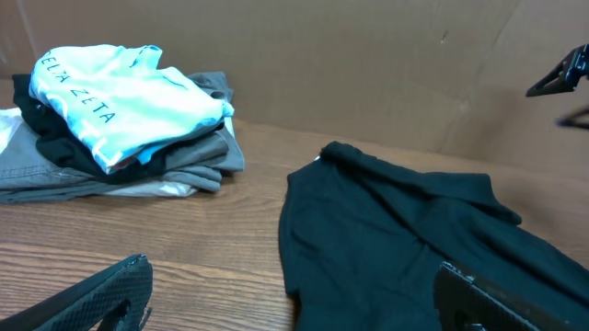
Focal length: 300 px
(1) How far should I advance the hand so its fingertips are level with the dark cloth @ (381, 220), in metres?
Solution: Roughly 0.258m ahead of the tips.
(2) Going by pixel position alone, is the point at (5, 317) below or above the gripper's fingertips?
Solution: The point at (5, 317) appears below the gripper's fingertips in the image.
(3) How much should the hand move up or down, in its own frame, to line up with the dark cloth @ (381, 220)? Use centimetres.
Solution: The gripper should go 16.9cm down.
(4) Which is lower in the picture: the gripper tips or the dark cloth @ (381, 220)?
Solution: The gripper tips are lower in the picture.
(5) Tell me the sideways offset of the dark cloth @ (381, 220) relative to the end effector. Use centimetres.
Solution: Best guess: 11.4cm to the right.
